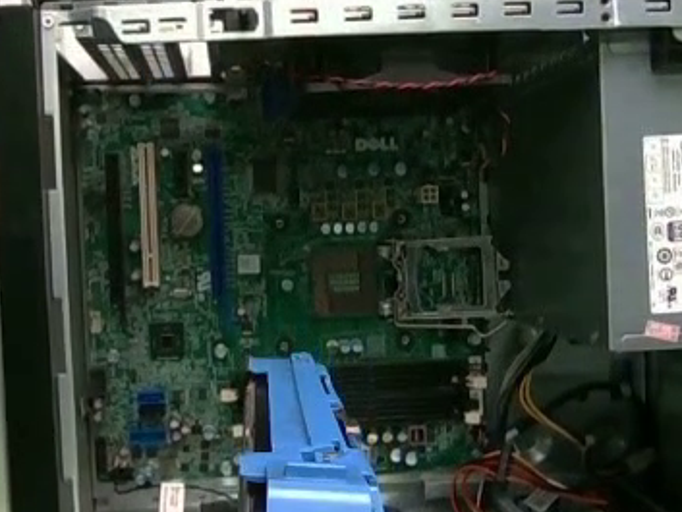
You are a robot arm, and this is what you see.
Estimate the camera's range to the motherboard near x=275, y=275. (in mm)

467 millimeters

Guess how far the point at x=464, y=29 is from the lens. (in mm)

317 millimeters

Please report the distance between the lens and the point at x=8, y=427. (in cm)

29.8 centimeters

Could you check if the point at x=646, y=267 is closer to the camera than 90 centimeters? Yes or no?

Yes

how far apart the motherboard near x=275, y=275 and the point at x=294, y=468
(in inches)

13.0 inches

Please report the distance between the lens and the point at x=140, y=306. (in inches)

17.9 inches

